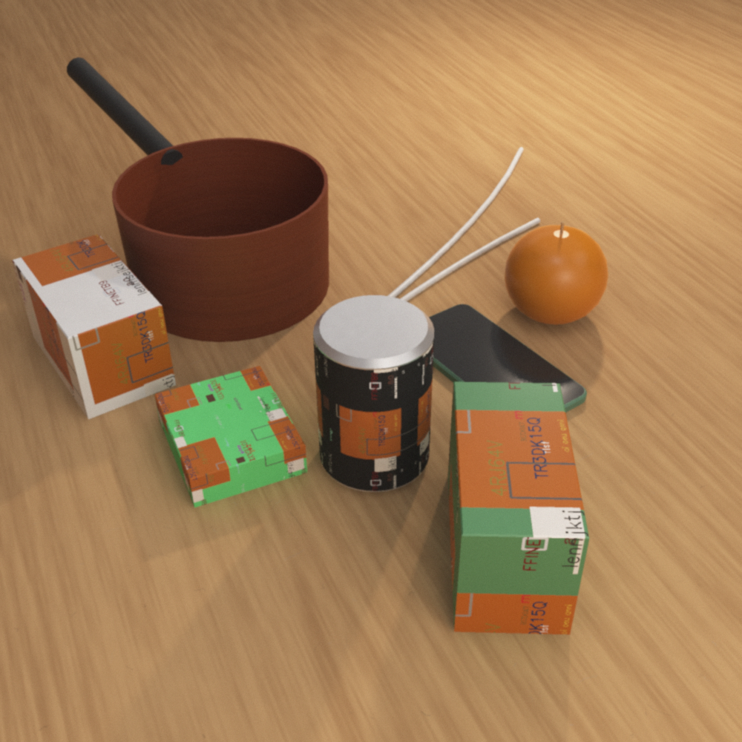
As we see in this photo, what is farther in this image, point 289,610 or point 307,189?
point 307,189

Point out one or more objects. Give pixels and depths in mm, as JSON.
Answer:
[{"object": "box", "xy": [230, 435], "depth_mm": 626}, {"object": "pot", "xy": [219, 203], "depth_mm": 854}]

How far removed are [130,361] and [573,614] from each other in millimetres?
348

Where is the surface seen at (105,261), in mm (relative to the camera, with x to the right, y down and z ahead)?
(-197, -81, 708)

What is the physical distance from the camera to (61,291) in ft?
2.22

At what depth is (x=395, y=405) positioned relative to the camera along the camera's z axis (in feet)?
1.88

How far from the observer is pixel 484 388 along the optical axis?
0.58 metres

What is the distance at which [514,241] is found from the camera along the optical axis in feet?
2.85

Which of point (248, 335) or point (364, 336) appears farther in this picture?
point (248, 335)

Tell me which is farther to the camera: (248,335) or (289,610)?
(248,335)

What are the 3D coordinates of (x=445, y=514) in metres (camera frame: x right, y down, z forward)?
(0.047, 0.091, 0.606)

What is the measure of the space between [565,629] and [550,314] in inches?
10.96

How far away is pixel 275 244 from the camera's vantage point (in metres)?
0.71

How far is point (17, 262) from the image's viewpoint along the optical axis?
2.325 ft

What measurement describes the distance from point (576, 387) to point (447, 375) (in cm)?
9.5

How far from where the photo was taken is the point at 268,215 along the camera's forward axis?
2.819ft

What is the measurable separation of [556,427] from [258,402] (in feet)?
0.69

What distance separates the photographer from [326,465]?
625 mm
